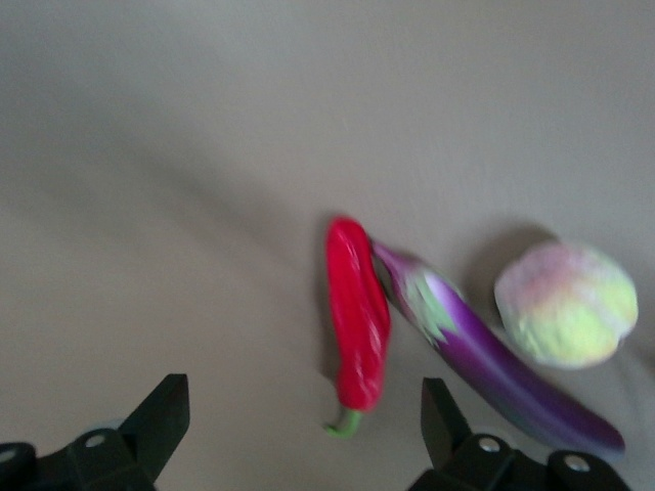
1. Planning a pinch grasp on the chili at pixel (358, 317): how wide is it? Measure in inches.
1.5 inches
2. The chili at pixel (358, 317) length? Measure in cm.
13.2 centimeters
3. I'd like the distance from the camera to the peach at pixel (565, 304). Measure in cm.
22.5 centimeters
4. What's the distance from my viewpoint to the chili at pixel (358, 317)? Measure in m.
0.255 meters
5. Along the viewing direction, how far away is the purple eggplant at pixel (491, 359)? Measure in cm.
25.5 centimeters
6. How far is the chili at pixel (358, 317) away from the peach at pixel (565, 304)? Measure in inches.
4.7 inches
